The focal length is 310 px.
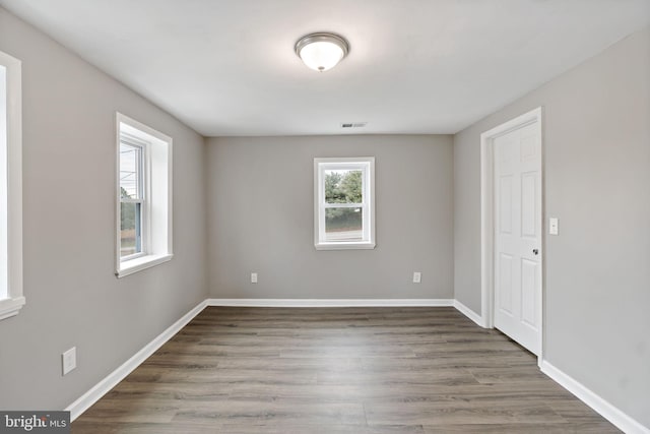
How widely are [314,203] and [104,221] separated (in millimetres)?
2433

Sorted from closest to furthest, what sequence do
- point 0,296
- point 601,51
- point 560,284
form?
1. point 0,296
2. point 601,51
3. point 560,284

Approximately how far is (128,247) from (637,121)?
386 cm

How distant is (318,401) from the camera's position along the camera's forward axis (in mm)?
2133

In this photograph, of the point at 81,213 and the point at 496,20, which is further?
the point at 81,213

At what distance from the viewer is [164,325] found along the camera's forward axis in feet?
10.2

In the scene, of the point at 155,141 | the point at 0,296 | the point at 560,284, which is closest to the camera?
the point at 0,296

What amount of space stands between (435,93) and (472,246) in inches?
75.6

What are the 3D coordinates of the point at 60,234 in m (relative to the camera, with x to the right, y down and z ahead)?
(-1.57, 0.10, 1.86)

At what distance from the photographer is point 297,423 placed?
1.92m

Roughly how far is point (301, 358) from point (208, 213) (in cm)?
239

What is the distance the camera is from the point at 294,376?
2.45 metres

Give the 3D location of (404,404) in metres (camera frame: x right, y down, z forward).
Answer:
(0.54, 1.26, 2.11)

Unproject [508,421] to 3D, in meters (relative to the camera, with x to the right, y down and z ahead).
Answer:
(1.13, 1.26, 1.94)

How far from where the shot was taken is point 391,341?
3104 mm

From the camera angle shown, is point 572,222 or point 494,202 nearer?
point 572,222

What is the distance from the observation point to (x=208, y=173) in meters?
4.23

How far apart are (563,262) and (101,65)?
3566 millimetres

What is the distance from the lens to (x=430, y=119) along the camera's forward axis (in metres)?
3.48

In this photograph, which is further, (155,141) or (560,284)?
(155,141)

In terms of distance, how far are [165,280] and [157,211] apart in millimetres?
689

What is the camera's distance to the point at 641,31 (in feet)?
5.68

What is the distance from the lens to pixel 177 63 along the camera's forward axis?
211 cm
